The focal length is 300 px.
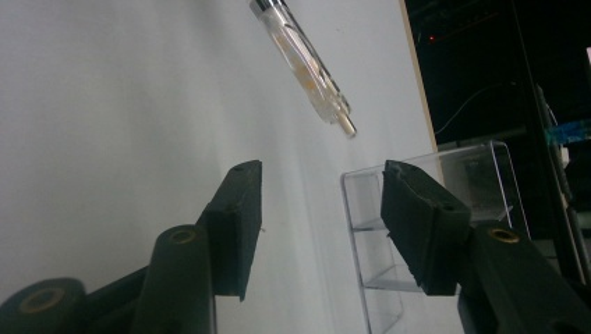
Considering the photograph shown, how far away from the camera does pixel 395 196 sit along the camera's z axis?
0.305ft

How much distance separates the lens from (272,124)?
0.190 metres

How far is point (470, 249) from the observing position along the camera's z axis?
71mm

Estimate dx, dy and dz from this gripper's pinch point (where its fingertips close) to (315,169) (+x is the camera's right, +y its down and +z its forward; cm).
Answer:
(0.6, -0.5, 9.9)

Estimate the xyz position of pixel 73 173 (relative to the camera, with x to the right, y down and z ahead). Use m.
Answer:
(-0.080, 0.002, 0.109)

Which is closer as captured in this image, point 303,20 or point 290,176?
point 290,176

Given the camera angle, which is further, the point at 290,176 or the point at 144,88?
the point at 290,176

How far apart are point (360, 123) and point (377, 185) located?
0.078m

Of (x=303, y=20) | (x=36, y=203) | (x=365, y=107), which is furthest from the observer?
(x=365, y=107)

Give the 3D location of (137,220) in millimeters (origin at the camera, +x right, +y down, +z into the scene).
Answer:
(-63, 22, 121)

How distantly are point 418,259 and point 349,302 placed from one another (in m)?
0.142

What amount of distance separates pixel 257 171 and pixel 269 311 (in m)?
0.098

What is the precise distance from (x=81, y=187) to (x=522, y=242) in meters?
0.135

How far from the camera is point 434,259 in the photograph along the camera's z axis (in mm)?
76

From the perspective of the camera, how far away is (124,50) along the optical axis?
133 millimetres

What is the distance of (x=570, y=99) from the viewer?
147.6 cm

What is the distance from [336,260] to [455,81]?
1.846m

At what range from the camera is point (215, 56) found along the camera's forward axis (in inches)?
6.66

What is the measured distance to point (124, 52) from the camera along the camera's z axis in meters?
0.133

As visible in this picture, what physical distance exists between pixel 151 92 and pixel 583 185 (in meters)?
2.163

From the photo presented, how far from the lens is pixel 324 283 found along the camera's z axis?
0.192 m

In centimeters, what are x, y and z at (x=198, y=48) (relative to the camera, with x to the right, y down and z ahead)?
(-5.2, -6.4, 16.2)

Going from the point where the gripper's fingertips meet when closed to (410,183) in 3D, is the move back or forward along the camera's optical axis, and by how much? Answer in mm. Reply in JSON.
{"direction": "back", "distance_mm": 26}

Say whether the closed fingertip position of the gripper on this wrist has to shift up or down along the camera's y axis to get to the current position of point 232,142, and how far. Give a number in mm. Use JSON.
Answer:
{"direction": "up", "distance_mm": 19}

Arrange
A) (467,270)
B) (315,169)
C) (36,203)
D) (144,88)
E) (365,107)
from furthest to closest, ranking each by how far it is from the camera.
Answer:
(365,107)
(315,169)
(144,88)
(36,203)
(467,270)

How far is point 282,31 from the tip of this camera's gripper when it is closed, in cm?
5.9

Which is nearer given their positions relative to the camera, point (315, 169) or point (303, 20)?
point (315, 169)
